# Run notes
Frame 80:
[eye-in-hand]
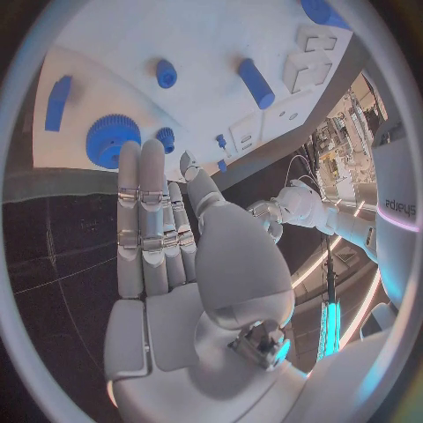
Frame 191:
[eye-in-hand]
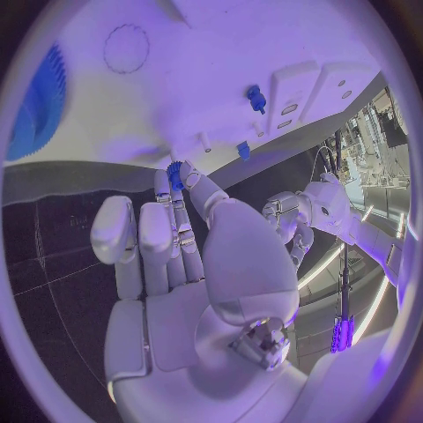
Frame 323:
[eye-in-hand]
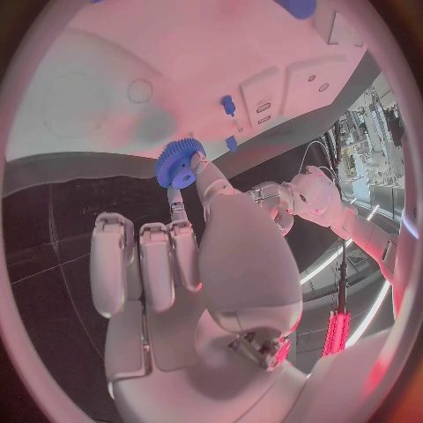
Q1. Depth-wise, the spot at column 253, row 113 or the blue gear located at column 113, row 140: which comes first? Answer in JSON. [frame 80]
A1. {"estimate": "blue gear located at column 113, row 140"}

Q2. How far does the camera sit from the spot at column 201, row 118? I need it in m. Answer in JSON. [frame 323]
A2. {"estimate_m": 0.151}

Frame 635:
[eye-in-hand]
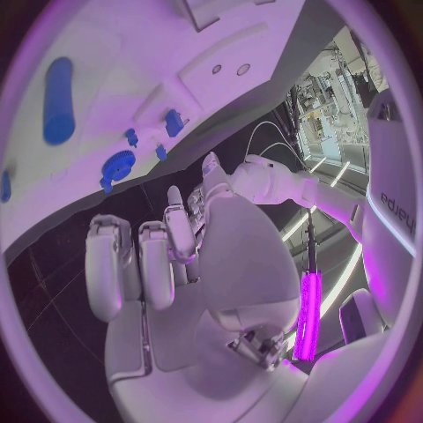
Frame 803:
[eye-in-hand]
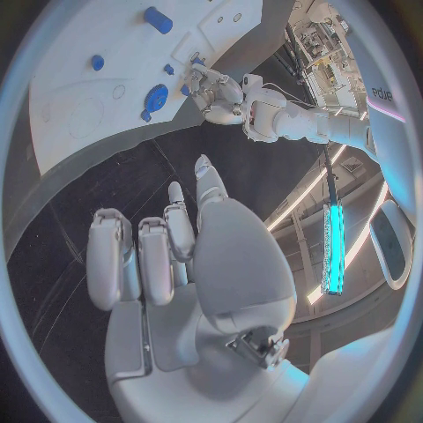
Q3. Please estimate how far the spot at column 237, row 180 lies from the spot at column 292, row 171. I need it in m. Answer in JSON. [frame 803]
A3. {"estimate_m": 0.698}

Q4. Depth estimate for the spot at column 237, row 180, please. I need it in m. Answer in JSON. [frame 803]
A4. {"estimate_m": 1.127}

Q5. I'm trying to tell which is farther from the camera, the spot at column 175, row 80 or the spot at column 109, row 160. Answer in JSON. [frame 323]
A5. {"estimate": "spot at column 109, row 160"}

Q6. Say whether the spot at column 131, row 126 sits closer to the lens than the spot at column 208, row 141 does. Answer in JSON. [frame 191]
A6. {"estimate": true}

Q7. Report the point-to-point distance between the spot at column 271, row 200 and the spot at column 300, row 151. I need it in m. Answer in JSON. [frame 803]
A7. {"estimate_m": 0.602}

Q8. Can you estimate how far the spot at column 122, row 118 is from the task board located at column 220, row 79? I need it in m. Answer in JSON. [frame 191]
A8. {"estimate_m": 0.078}

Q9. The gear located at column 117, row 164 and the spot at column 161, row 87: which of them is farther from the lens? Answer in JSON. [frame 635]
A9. {"estimate": "gear located at column 117, row 164"}

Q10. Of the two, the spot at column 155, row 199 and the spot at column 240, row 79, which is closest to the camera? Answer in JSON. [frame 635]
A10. {"estimate": "spot at column 240, row 79"}

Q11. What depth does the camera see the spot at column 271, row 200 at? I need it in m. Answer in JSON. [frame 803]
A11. {"estimate_m": 1.248}

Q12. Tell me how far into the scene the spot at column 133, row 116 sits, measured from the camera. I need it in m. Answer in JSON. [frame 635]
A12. {"estimate_m": 0.108}

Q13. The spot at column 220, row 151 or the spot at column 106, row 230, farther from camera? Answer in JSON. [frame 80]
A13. {"estimate": "spot at column 106, row 230"}

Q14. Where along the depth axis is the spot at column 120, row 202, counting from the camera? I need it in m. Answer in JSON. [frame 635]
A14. {"estimate_m": 0.660}

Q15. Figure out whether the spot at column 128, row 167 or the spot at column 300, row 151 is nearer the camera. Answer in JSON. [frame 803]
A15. {"estimate": "spot at column 128, row 167"}

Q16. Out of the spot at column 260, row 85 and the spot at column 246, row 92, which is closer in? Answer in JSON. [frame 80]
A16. {"estimate": "spot at column 260, row 85"}

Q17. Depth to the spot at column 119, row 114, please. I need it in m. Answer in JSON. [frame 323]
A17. {"estimate_m": 0.085}

